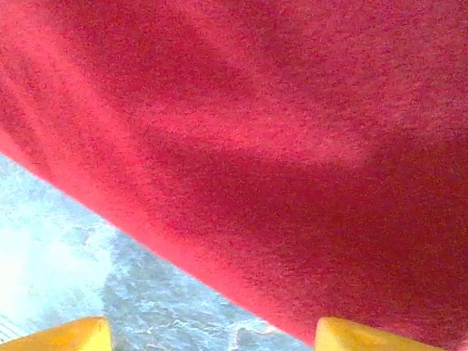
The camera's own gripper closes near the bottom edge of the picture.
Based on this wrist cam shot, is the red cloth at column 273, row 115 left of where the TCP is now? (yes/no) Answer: no
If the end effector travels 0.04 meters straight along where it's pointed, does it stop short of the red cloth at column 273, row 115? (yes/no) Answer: yes
